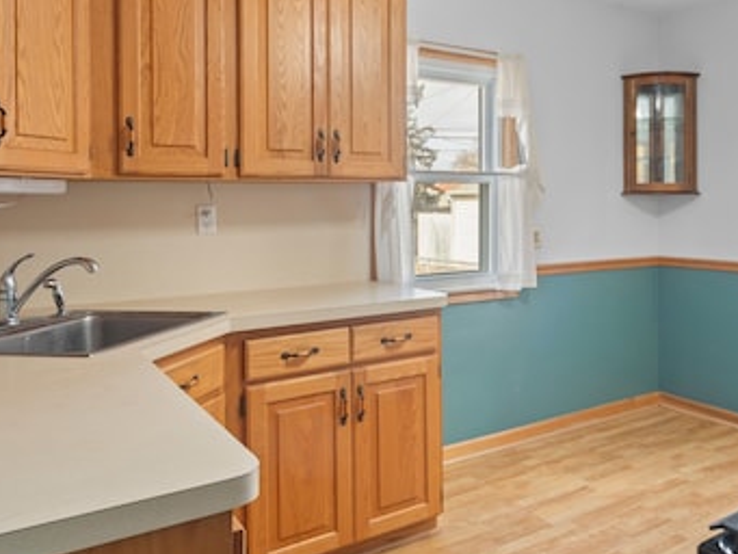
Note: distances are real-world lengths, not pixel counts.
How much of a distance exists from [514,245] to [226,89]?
1742 millimetres

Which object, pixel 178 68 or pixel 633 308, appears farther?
pixel 633 308

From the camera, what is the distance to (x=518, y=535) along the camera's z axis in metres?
2.83

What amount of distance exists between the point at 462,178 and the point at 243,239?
1.24 metres

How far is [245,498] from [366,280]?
95.5 inches

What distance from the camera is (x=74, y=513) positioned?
0.88 m

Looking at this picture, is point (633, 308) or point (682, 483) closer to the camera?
point (682, 483)

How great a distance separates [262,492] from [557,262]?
2.31 metres

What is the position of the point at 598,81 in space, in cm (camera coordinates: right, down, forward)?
(133, -113, 420)

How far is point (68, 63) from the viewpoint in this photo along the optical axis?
2.46m

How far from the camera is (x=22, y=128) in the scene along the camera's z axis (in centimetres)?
230

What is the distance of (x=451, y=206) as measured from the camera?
151 inches

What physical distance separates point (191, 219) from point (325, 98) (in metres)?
0.70

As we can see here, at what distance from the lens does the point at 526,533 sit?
2.84m

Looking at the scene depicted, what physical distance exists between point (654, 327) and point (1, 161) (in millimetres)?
3626

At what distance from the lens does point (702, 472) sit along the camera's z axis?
11.0ft

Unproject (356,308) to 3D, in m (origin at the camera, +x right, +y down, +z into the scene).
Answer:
(-0.03, 0.11, 2.60)

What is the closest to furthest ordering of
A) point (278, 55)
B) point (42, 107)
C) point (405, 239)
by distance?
point (42, 107), point (278, 55), point (405, 239)

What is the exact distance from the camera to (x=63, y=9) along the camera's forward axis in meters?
2.44

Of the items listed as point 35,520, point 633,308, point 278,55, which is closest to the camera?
point 35,520

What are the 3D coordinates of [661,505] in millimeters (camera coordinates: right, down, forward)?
(1236, 969, 3019)

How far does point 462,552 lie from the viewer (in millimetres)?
2710

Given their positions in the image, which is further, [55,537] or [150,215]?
[150,215]
